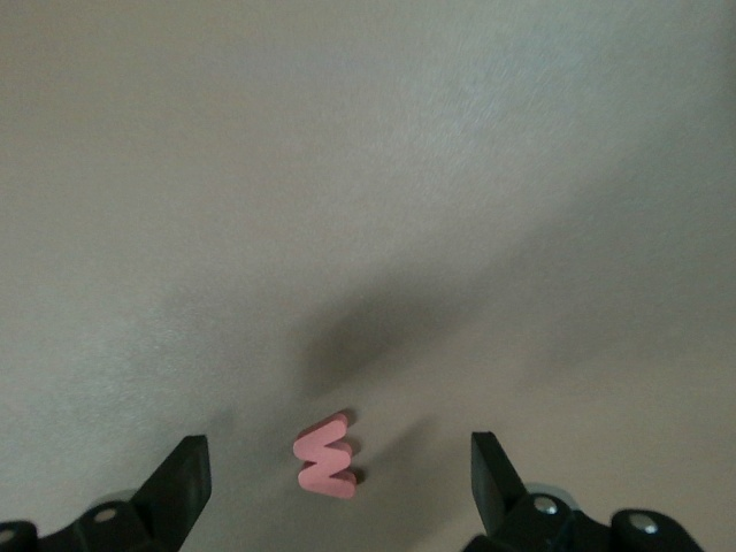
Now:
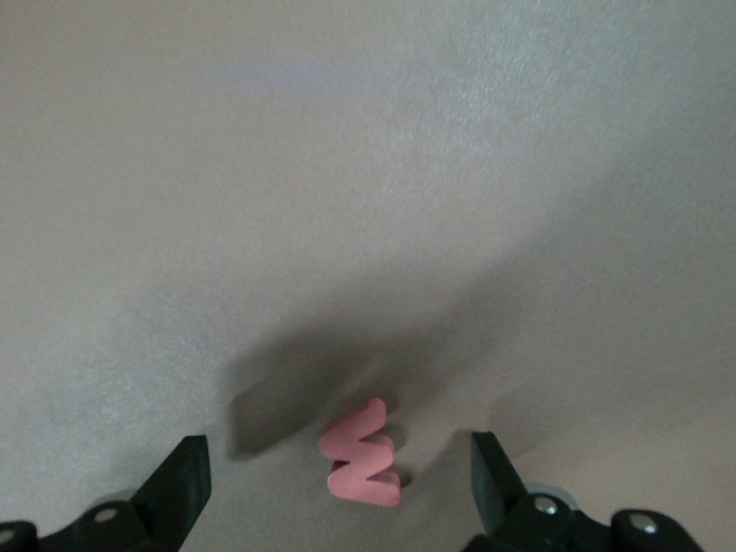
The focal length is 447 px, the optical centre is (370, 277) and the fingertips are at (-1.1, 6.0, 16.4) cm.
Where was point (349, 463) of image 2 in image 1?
[316, 463]
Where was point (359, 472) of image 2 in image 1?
[323, 470]
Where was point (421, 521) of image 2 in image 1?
[371, 511]
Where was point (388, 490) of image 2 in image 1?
[345, 486]
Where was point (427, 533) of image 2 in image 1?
[375, 520]
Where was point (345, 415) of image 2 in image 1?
[315, 426]
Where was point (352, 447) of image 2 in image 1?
[319, 451]
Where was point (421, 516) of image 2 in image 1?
[371, 507]
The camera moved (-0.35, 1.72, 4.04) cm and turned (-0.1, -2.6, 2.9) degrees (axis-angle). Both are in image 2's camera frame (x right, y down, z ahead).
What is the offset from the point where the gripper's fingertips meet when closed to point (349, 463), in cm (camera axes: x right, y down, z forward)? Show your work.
Match in image 1: (316, 463)
Lens distortion: small
Without the rotation = (316, 463) rotated by (0.1, 2.6, -2.9) degrees = (346, 463)
Parallax in x = 346 - 349 = -3 px, too small to triangulate
Depth by eye ≈ 14.8 cm
Right of the camera = (x - centre x) * depth / focal length = (349 - 370) * 14.8 / 447 = -0.7 cm
Down from the camera = (y - centre y) * depth / focal length = (463 - 277) * 14.8 / 447 = 6.2 cm
From the fingertips = (right, down, depth) - fingertips = (-0.7, 6.2, 14.8) - (-1.1, 6.0, 16.4) = (0.4, 0.2, -1.6) cm
Would the fingertips close on that exact spot? yes
